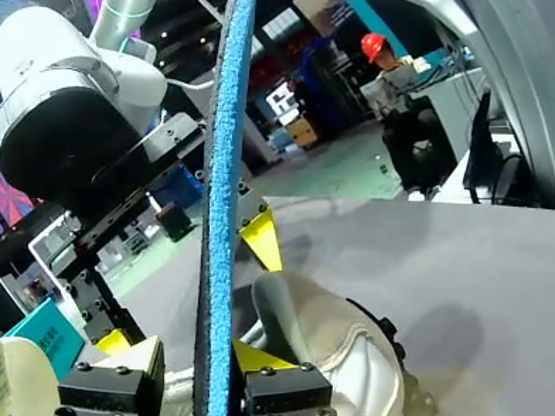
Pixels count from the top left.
- closer one? the point at <296, 399> / the point at <150, 81>
- the point at <296, 399>
- Quick one: depth of the point at <105, 386>? A rough figure will do.
- about 6 centimeters
- Which object lies further away from the lens, the point at <201, 74> or the point at <307, 79>?
- the point at <201, 74>
- Which has the larger distance to the camera, the point at <109, 133> or the point at <361, 279>?
- the point at <361, 279>
